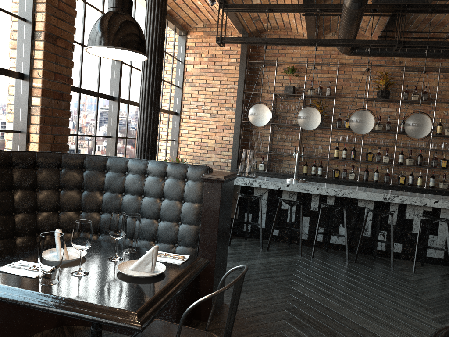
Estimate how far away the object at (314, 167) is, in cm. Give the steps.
Opposite edges: (314, 160), (313, 175)
Actual span: about 29.7 cm
Span in the image = sqrt((314 - 313)^2 + (175 - 160)^2) = 15 px
Focal length: about 390 px
Distance = focal length * actual span / span in the image = 390 * 29.7 / 15 = 772.2 cm
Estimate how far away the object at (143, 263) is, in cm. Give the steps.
Opposite edges: (117, 267), (158, 246)
Actual span: about 22.4 cm
Span in the image = sqrt((158 - 117)^2 + (267 - 246)^2) = 46 px
Distance = focal length * actual span / span in the image = 390 * 22.4 / 46 = 189.9 cm
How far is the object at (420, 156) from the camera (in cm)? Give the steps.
Opposite edges: (421, 149), (420, 166)
Actual span: about 30.0 cm
Span in the image = sqrt((421 - 420)^2 + (166 - 149)^2) = 17 px
Distance = focal length * actual span / span in the image = 390 * 30.0 / 17 = 688.2 cm
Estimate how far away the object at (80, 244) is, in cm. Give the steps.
Opposite edges: (82, 219), (81, 276)
Actual span: about 26.2 cm
Span in the image = sqrt((82 - 81)^2 + (276 - 219)^2) = 57 px
Distance = focal length * actual span / span in the image = 390 * 26.2 / 57 = 179.3 cm
